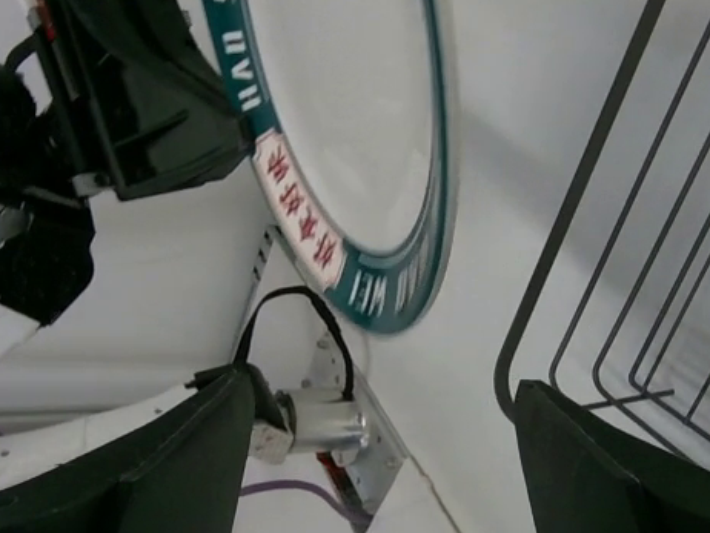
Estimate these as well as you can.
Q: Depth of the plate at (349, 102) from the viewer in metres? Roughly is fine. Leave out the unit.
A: 0.22
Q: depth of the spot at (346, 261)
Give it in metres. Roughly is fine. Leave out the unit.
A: 0.23
